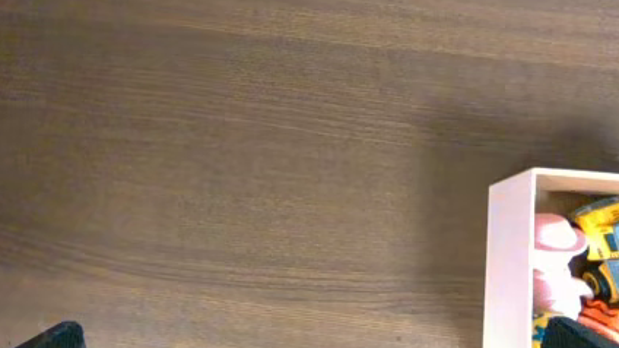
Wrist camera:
When you look at this picture and think about how far things are from the camera, which would you say is nearer, the spot at pixel (76, 316) or the spot at pixel (618, 247)?
spot at pixel (618, 247)
What's the depth of the spot at pixel (38, 193) in this frame in centimeters?
49.7
What distance separates the spot at pixel (70, 319) from the camera in centimeters?
47.4
Estimate the camera's range to the spot at pixel (139, 91). Use centimeters.
51.3
The spot at pixel (446, 171) and the spot at pixel (76, 316): distance in centimeters?
40.0
How far from the camera would you say the spot at pixel (446, 171) is in centimeters?
48.5
Tell me the distance from the viewpoint to the spot at pixel (409, 152). Use centimeters.
49.0
